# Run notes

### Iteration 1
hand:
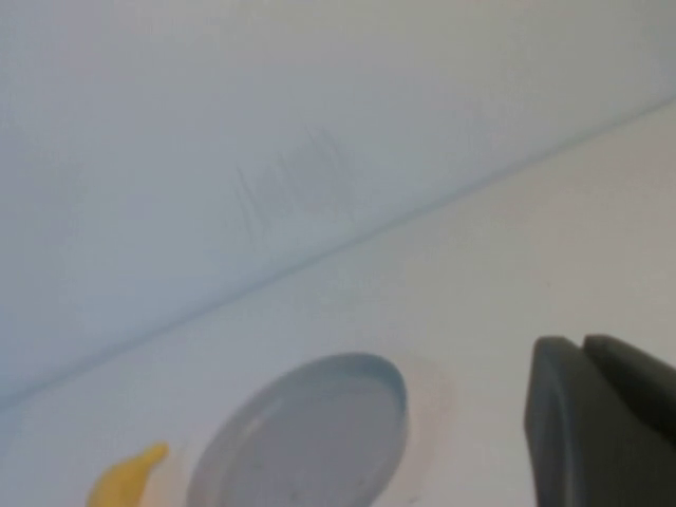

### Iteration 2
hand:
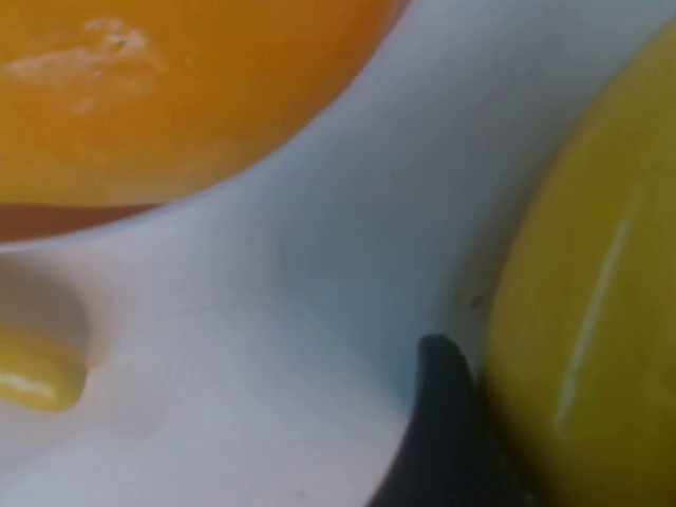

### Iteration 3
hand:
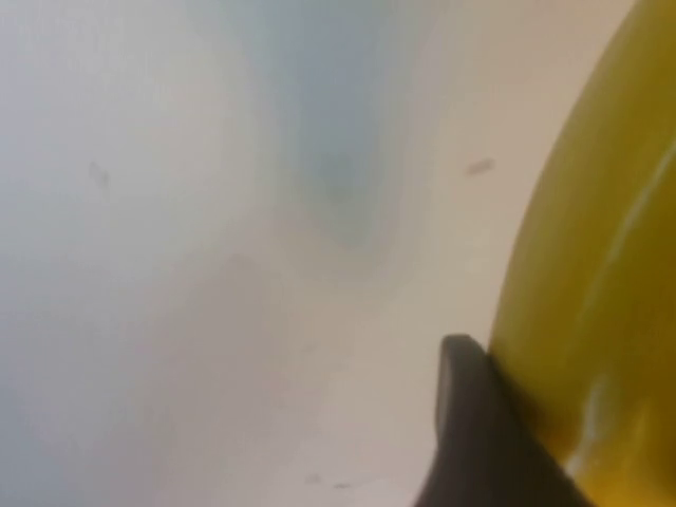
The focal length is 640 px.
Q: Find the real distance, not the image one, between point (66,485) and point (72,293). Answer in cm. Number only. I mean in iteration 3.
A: 8.9
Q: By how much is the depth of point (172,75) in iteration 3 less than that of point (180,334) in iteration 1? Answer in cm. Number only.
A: 58.4
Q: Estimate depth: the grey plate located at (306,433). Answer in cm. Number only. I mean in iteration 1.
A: 50.3
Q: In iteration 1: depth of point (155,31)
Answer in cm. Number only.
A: 66.4
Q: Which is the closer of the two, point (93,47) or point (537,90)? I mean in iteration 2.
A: point (93,47)
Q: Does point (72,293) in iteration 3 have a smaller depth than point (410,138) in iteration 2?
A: no
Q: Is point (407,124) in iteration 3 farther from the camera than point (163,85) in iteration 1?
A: no
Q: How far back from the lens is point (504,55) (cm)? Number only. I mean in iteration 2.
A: 13.8
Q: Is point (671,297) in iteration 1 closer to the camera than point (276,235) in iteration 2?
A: no
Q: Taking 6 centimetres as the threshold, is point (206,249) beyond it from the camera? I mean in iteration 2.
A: yes
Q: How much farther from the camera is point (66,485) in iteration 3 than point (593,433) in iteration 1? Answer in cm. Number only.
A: 20.4
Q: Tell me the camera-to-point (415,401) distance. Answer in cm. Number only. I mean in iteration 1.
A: 47.8
